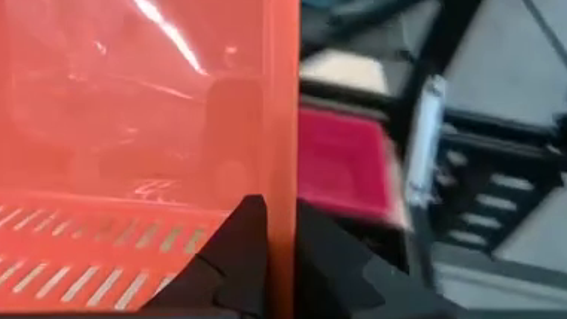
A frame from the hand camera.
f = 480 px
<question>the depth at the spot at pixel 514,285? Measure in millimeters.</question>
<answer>1606 mm.</answer>
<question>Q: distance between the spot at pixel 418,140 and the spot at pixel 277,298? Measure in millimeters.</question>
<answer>527 mm.</answer>
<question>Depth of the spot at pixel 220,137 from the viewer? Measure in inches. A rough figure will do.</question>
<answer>7 in.</answer>
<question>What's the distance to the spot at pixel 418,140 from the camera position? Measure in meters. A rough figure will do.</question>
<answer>0.59 m.</answer>
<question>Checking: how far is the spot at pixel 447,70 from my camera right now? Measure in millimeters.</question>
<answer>582 mm.</answer>
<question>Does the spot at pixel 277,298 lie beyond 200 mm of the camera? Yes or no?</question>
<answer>No.</answer>
